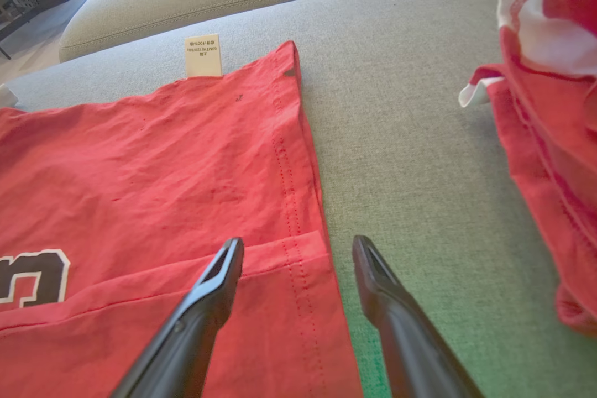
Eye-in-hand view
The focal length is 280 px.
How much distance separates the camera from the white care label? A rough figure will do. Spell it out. two hundred nine millimetres
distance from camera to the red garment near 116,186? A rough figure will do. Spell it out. one hundred sixty-two millimetres
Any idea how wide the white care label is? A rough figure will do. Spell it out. twenty-seven millimetres
